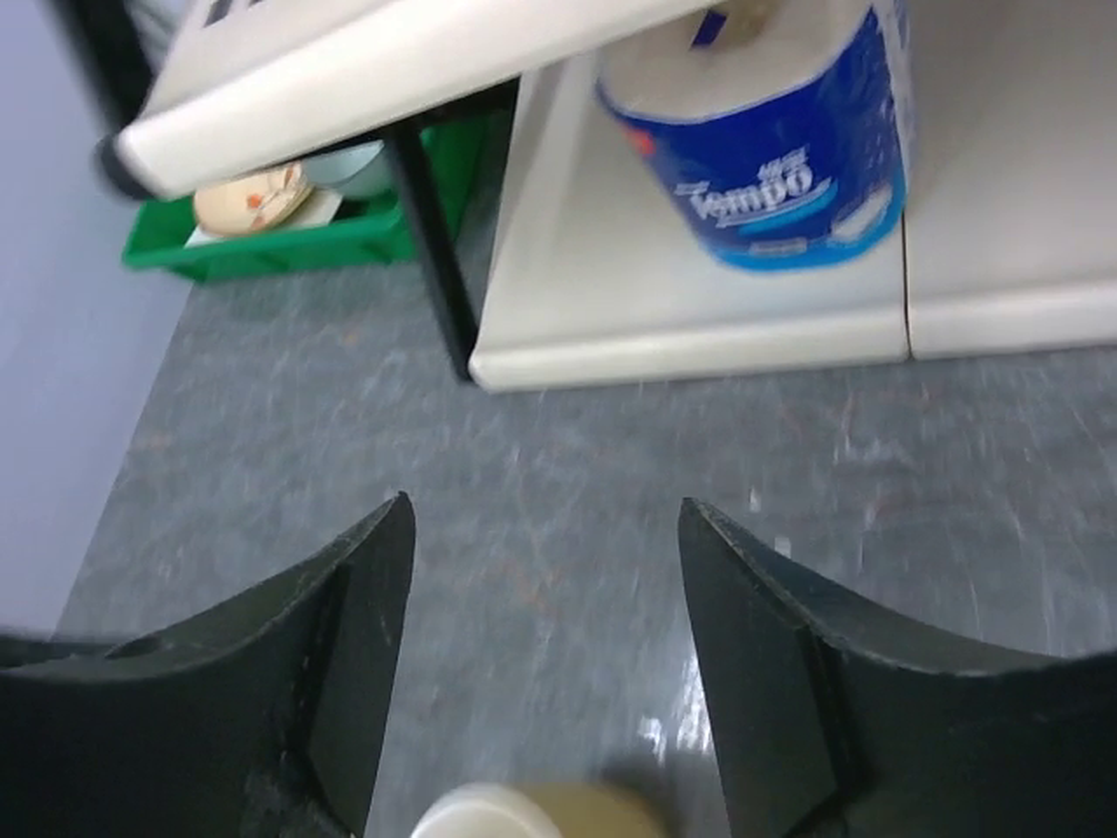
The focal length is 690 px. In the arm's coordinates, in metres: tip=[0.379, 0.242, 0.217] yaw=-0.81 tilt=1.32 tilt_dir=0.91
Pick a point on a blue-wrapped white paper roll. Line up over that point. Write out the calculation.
Blue-wrapped white paper roll: at (770, 109)
Where the gripper would land: (769, 618)
Offset right in the picture ≈ 0.055 m
Offset up in the picture ≈ 0.148 m
Picture right, in the arm's axes = (cos(yaw), sin(yaw)) = (cos(-0.81), sin(-0.81)) = (0.689, -0.724)
Picture up, in the arm's axes = (-sin(yaw), cos(yaw)) = (0.724, 0.689)
Move = offset right × picture right + offset up × picture up = 0.055 × (0.689, -0.724) + 0.148 × (0.724, 0.689) = (0.145, 0.062) m
New position = tip + move = (0.379, 0.242) + (0.145, 0.062) = (0.524, 0.304) m
Distance to move = √(0.145² + 0.062²) = 0.158 m
Already lined up (within 0.02 m)? 0.158 ≥ 0.02, so no
